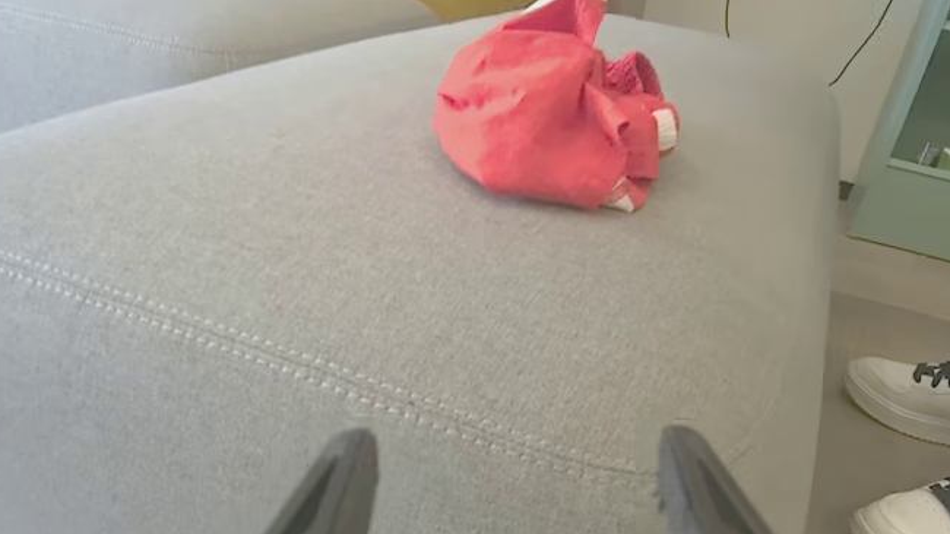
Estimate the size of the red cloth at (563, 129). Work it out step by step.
True span ≈ 12.7 cm
Endpoints: (498, 27), (611, 205)
Span in the image = √((611 − 498)² + (205 − 27)²) = 211 px
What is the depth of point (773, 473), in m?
0.334
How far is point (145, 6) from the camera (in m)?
0.781
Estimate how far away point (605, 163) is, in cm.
40.0
